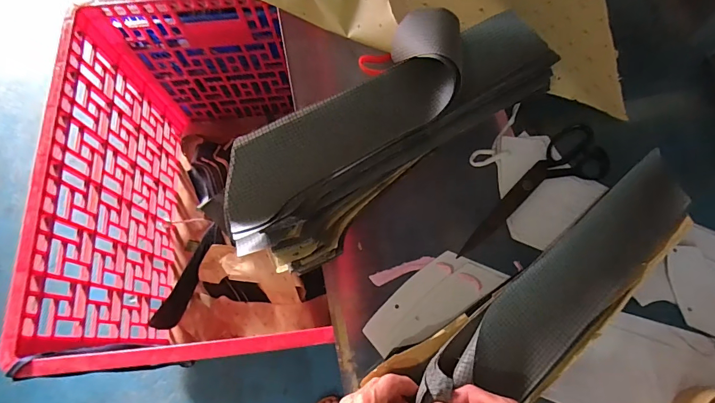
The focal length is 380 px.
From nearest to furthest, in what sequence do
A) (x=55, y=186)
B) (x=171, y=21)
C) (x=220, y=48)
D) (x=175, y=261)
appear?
(x=55, y=186) < (x=171, y=21) < (x=220, y=48) < (x=175, y=261)

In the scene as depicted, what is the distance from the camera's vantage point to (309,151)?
1.574 ft

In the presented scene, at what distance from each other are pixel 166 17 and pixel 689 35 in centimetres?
186.2

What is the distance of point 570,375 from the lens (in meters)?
0.45

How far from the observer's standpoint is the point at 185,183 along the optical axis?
121.2 centimetres

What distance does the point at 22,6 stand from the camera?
4.744 feet

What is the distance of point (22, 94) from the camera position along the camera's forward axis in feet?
4.48

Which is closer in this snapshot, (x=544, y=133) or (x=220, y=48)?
(x=544, y=133)

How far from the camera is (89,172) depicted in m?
0.84

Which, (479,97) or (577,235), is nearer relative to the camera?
(577,235)

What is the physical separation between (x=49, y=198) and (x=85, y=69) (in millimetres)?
306

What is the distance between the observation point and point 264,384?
3.438 ft

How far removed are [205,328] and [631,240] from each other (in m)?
1.02

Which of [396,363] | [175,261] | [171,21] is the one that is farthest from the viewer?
[175,261]

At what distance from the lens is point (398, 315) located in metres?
0.47

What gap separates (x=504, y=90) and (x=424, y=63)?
120mm

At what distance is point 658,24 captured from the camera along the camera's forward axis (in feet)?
5.46

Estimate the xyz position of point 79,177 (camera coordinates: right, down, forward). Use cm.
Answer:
(-56.3, -4.8, 81.2)

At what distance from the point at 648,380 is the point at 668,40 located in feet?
5.95

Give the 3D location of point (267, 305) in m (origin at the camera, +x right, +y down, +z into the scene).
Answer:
(-0.238, 0.279, 1.024)

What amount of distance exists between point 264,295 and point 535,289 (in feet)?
2.46

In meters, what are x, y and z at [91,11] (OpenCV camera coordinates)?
(-0.569, -0.406, 0.872)

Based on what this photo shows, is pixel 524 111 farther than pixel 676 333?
Yes
